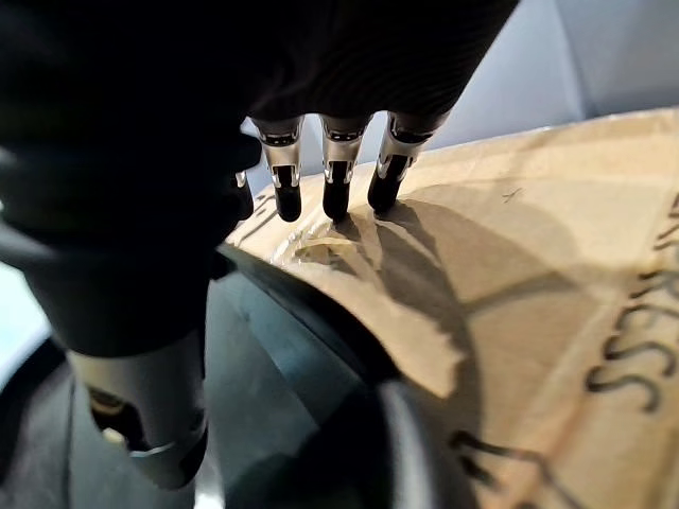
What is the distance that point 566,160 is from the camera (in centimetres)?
13.5

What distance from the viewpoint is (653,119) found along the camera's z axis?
0.126m

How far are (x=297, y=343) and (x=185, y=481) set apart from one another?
0.053 m

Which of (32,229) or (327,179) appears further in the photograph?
(327,179)

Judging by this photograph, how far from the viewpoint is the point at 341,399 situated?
0.104m

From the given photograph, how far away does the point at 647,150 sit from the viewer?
0.389ft

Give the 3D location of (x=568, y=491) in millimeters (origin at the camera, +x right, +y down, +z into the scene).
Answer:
(48, 43, 65)

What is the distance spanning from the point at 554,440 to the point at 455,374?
1.03 inches

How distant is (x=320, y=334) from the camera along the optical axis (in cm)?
11.6

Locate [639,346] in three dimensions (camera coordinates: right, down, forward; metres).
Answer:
(0.070, 0.017, 0.075)

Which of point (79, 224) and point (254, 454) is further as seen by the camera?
point (254, 454)

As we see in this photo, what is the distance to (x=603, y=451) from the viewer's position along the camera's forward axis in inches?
2.59

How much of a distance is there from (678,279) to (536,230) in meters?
0.040

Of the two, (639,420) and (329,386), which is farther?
(329,386)

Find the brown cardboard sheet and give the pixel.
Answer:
(530, 266)

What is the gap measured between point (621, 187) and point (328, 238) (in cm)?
11.9

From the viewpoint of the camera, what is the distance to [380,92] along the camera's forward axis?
0.258ft

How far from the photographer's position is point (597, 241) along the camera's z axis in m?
0.100
